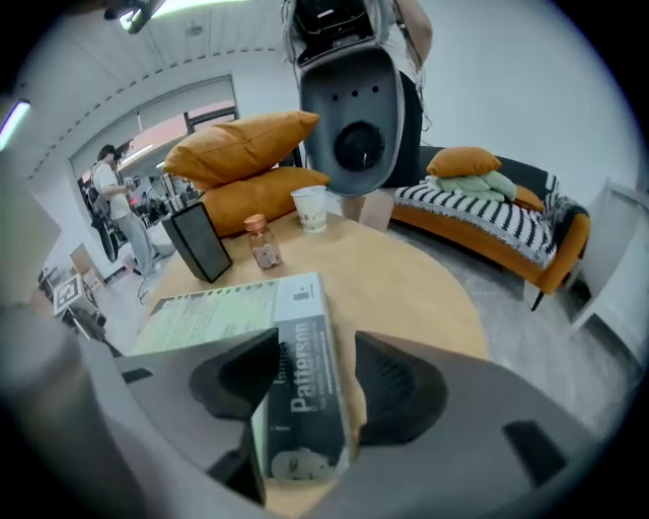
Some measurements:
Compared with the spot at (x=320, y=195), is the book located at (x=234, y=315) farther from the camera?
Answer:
No
